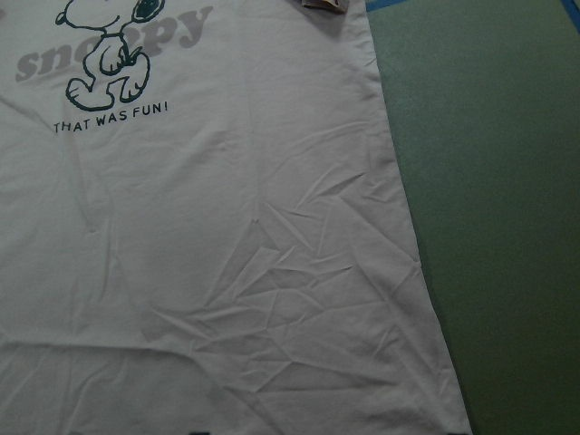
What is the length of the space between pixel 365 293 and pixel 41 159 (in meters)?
0.31

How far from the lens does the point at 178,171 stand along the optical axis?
0.35 metres

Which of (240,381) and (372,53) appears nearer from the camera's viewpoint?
(240,381)

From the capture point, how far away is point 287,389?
282mm

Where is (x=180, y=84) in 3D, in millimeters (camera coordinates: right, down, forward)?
(-100, -120, 381)

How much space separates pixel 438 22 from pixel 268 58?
0.15m

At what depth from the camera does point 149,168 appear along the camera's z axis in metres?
0.36

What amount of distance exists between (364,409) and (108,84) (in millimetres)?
356

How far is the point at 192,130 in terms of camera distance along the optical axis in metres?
0.36

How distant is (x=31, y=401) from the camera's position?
0.31 meters

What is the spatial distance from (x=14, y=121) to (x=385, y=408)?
413 millimetres

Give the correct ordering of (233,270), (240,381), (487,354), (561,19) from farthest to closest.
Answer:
(561,19) → (233,270) → (240,381) → (487,354)

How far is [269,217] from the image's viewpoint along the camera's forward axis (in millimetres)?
325

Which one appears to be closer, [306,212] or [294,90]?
[306,212]

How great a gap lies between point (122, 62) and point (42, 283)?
0.22m

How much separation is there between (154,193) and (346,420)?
22.6 centimetres

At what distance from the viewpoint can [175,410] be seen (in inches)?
11.40

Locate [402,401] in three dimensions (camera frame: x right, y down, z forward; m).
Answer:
(0.071, 0.119, 0.267)

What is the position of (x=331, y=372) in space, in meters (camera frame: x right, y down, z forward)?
(0.027, 0.105, 0.281)

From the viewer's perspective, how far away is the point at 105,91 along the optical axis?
0.40m

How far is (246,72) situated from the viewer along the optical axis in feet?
1.23

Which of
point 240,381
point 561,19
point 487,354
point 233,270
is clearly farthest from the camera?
point 561,19

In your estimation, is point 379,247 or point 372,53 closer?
point 379,247
